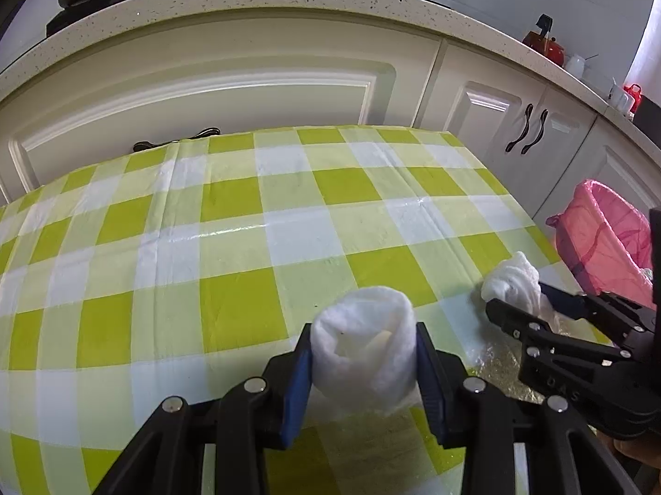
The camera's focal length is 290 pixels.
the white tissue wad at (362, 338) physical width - 1.6in.
